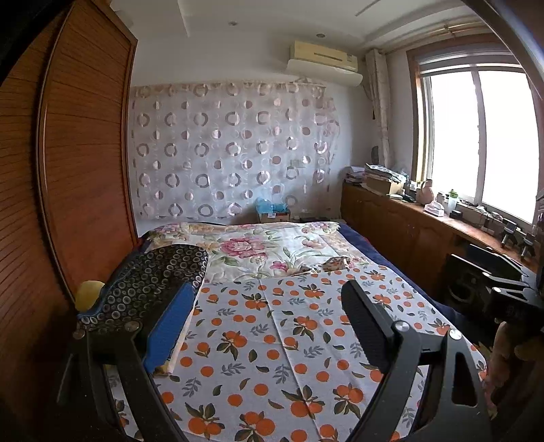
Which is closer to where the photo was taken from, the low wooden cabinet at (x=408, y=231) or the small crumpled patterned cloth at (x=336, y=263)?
Checking the low wooden cabinet at (x=408, y=231) against the small crumpled patterned cloth at (x=336, y=263), the one with less depth is the small crumpled patterned cloth.
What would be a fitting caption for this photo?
A bedroom with a patterned bed, seen past a robot gripper's dark jaws.
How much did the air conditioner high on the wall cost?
The photo can't tell us what the air conditioner cost.
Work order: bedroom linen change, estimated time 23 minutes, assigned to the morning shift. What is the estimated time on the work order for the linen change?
The estimated time is 23 minutes.
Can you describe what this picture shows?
It shows a room with a bed covered in a pale sheet with an orange print, a tall wooden panel on the left, a bright window on the right, and dark gripper parts in the foreground.
